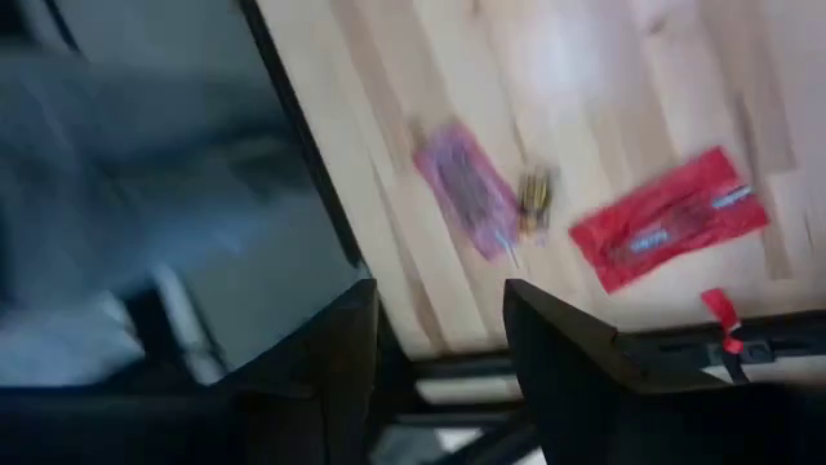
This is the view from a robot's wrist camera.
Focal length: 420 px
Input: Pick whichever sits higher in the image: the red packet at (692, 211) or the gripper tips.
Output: the red packet at (692, 211)
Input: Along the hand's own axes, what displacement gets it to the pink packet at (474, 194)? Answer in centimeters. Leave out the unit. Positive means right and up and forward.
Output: (4.0, -3.6, 23.7)
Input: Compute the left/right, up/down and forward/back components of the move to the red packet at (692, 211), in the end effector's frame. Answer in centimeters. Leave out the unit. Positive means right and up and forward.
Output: (17.6, -2.9, 17.0)
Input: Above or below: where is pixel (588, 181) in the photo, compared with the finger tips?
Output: above
